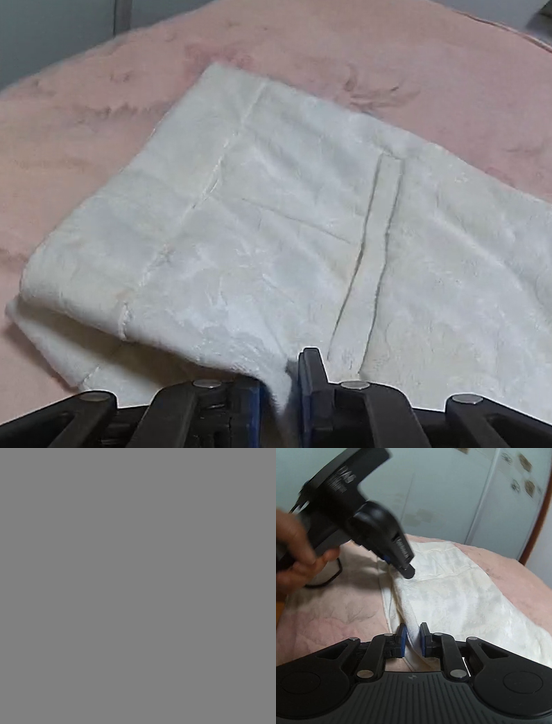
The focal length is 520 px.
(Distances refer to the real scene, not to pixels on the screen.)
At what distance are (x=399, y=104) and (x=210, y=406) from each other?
319 mm

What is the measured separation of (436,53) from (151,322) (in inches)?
18.45

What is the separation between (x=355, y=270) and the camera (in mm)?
204

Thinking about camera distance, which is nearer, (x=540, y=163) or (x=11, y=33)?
(x=540, y=163)

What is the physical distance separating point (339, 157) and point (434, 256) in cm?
7.1

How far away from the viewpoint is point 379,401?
3.83 inches

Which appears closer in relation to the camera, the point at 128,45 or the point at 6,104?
the point at 6,104

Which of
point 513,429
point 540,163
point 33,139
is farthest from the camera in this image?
point 540,163

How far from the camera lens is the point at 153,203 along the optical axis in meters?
0.198

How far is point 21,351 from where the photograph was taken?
0.572 feet

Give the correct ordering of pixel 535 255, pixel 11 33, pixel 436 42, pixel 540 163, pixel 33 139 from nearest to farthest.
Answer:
pixel 535 255 < pixel 33 139 < pixel 540 163 < pixel 436 42 < pixel 11 33

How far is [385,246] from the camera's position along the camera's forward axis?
0.713ft

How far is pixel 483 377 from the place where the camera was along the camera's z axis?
0.173 metres

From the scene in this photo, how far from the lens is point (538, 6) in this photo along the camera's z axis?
1322 mm

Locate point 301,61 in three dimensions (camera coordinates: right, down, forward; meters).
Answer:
(0.021, -0.134, 0.407)

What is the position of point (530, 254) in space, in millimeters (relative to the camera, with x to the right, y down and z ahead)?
(123, 14, 227)

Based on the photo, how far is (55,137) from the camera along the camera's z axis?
0.913 ft

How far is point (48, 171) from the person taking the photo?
10.03 inches

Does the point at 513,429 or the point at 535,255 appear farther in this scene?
the point at 535,255

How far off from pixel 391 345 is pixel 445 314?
3.2cm

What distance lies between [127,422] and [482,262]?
0.183m

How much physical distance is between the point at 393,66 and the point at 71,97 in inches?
10.87

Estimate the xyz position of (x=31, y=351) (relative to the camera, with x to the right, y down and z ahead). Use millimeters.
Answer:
(-93, 48, 174)
